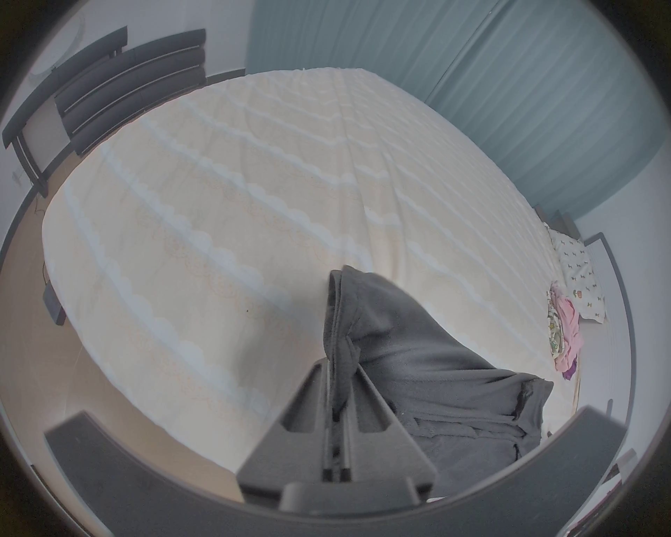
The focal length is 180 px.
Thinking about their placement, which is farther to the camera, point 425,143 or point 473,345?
point 425,143

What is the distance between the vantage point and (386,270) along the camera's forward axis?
7.16 inches

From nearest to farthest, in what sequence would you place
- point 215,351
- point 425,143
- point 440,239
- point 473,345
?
point 215,351 → point 473,345 → point 440,239 → point 425,143

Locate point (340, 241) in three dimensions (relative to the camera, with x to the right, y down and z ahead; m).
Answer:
(0.005, -0.027, 0.178)

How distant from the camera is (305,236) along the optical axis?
17.0cm

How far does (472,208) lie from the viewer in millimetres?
336

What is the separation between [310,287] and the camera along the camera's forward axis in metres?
0.153

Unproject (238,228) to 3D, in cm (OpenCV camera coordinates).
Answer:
(-8.8, -3.7, 15.3)

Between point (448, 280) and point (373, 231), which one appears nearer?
point (373, 231)

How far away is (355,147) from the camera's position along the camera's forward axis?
0.845 ft

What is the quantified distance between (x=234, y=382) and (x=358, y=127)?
16.60 inches

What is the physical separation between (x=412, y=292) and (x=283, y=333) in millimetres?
137

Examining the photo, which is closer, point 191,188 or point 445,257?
point 191,188

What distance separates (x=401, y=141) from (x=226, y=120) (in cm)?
34.3

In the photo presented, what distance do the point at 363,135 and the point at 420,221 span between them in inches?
7.83

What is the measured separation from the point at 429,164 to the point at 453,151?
0.284 m

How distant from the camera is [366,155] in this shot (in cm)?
25.9

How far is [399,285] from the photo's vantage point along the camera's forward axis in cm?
18.1

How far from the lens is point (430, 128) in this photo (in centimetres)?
50.1

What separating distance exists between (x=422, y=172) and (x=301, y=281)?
32.2 centimetres

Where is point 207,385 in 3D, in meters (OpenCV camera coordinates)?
(-0.093, 0.085, 0.101)

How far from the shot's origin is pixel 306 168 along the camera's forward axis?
20.6 cm

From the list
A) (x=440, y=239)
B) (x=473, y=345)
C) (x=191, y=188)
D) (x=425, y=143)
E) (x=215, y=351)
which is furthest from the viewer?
(x=425, y=143)
